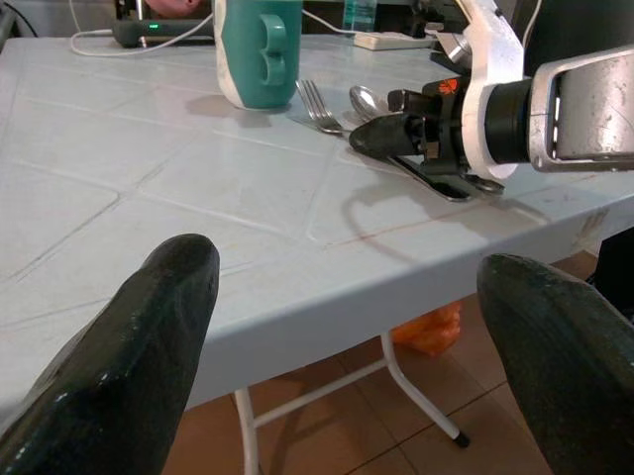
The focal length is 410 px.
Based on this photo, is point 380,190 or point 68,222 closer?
point 68,222

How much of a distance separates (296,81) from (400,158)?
14.6 cm

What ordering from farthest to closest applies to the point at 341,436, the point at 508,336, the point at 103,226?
1. the point at 341,436
2. the point at 103,226
3. the point at 508,336

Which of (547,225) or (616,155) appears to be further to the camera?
(547,225)

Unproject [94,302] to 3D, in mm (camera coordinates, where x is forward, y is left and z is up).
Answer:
(167, 94, -27)

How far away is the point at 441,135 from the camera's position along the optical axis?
0.826 feet

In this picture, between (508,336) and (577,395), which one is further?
(508,336)

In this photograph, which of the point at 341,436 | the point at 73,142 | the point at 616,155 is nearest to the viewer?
the point at 616,155

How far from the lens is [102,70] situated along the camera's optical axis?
0.503 meters

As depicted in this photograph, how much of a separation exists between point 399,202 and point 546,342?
190 mm

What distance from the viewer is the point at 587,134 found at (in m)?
0.190

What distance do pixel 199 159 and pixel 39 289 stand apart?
148 millimetres

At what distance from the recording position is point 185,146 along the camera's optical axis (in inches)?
12.29

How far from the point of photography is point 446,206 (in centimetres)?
25.7

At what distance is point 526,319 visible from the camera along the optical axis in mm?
79

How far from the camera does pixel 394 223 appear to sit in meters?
0.237

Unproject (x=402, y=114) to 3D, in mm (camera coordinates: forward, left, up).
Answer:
(268, -55, 81)

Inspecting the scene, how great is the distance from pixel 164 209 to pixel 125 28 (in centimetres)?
53.2

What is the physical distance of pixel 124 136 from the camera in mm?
325

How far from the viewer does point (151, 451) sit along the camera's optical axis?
0.065 meters

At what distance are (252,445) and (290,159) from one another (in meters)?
0.640

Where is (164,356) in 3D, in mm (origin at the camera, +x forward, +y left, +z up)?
(68, 26, -20)

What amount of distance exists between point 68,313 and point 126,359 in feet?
0.418
